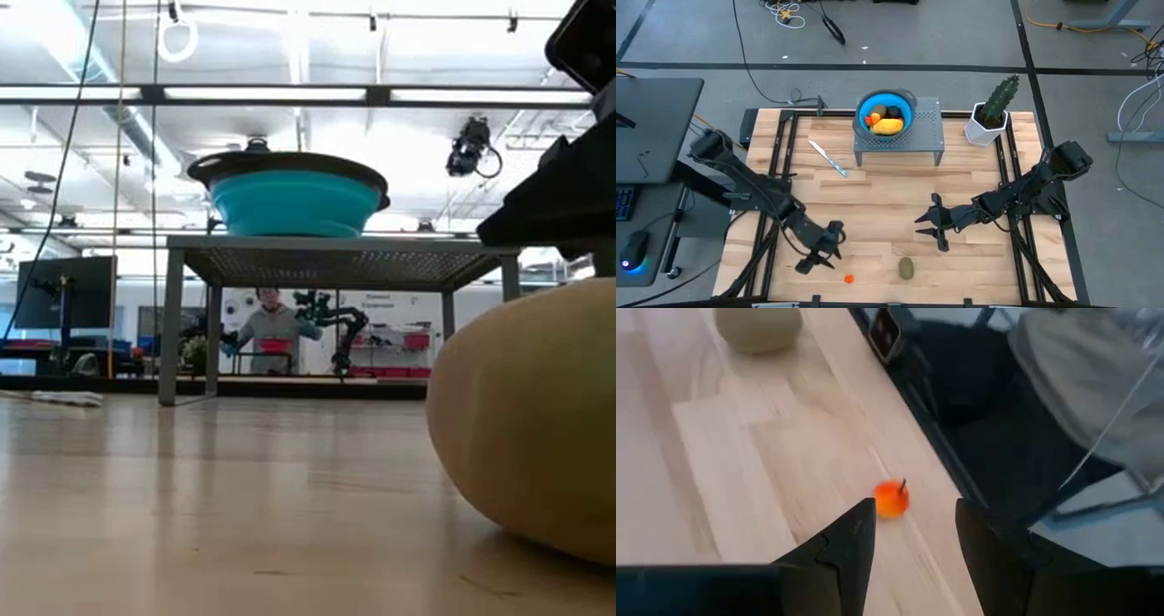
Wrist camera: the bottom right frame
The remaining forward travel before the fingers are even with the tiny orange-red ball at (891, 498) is 3.9 in.
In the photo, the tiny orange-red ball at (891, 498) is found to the left of the gripper.
